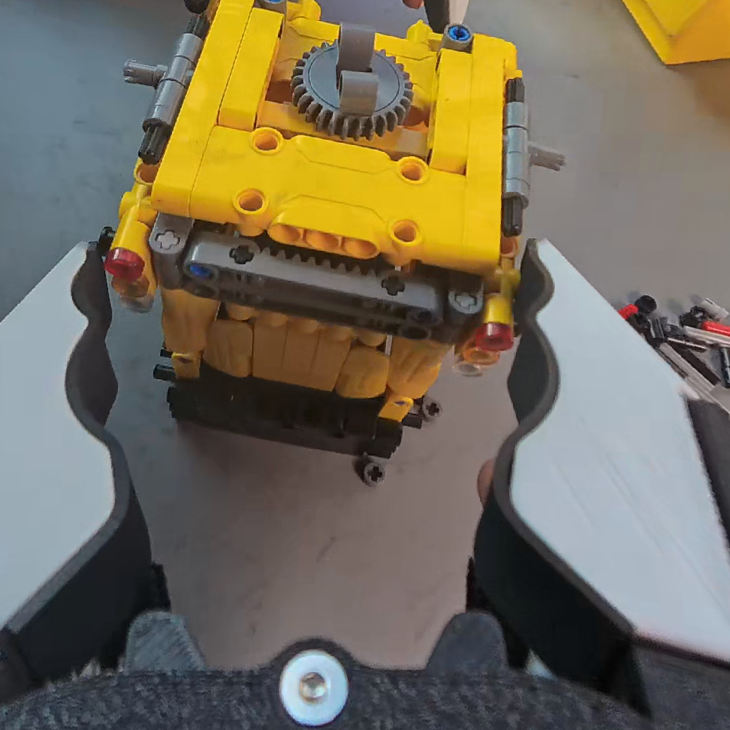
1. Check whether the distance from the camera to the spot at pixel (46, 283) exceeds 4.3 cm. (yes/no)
Yes
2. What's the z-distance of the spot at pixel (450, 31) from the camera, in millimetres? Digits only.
145
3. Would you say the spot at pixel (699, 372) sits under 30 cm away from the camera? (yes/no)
Yes
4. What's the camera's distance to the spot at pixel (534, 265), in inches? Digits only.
4.9
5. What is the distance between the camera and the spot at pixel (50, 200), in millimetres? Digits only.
224
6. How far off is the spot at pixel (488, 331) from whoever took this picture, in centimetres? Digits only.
12.7
